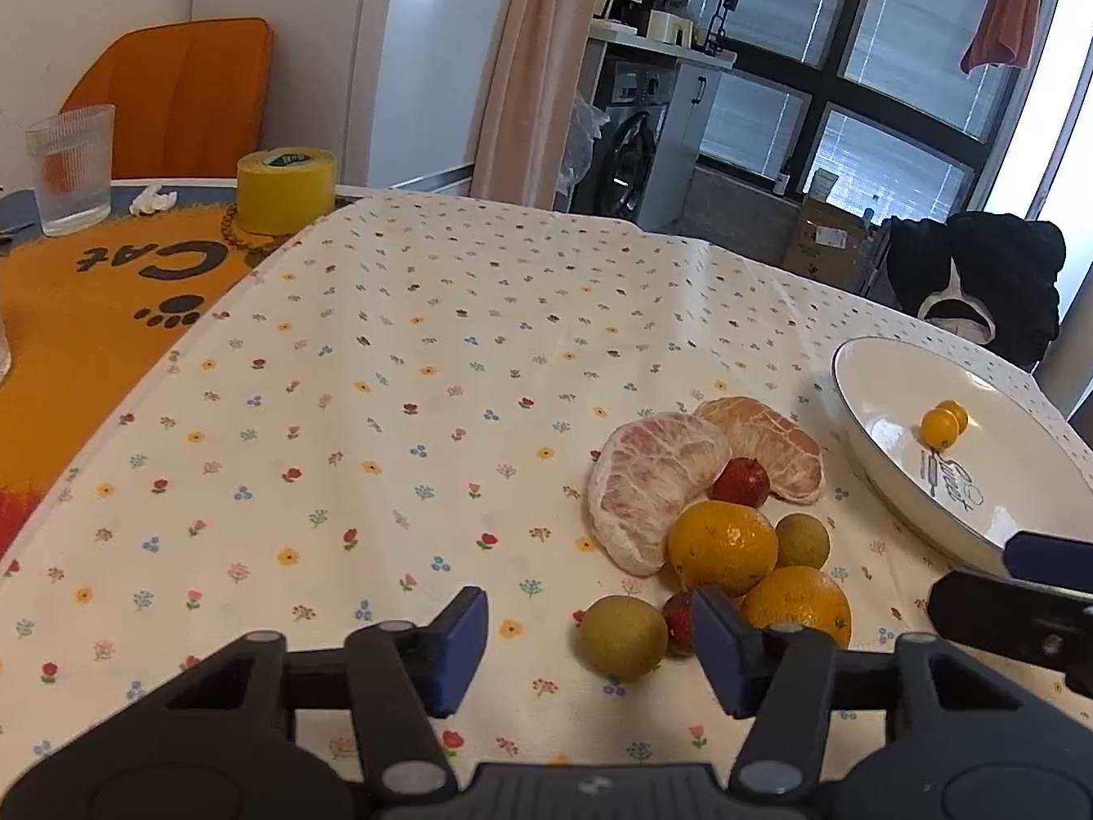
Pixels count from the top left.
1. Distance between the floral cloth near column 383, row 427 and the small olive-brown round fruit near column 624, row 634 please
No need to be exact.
134 mm
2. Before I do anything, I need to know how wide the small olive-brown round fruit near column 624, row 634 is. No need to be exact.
28 mm
